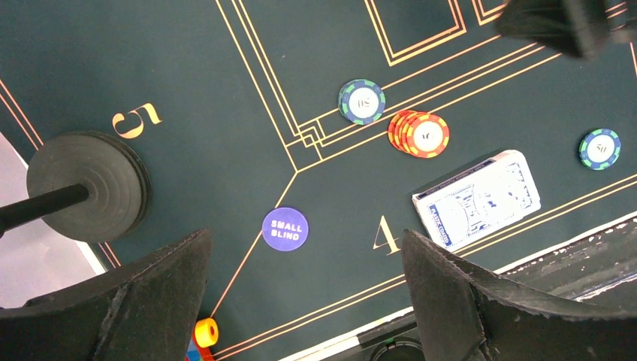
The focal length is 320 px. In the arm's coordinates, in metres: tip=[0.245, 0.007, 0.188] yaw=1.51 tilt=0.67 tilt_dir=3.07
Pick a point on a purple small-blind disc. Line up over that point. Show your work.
Purple small-blind disc: at (284, 227)
Going straight down, the gripper lands at: (311, 176)
Error right in the picture: about -0.028 m
Error up in the picture: about -0.053 m
Picture right, in the arm's axes = (cos(yaw), sin(yaw)) = (cos(1.51), sin(1.51)) = (0.061, 0.998)
Picture up, in the arm's axes = (-sin(yaw), cos(yaw)) = (-0.998, 0.061)
Move = error right * picture right + error up * picture up = -0.028 * (0.061, 0.998) + (-0.053) * (-0.998, 0.061) = (0.051, -0.031) m
Goal = tip + move = (0.245, 0.007) + (0.051, -0.031) = (0.296, -0.024) m
Distance to move = sqrt(0.051^2 + (-0.031)^2) = 0.060 m
Lined up to begin with (within 0.02 m)? 0.060 >= 0.02, so no
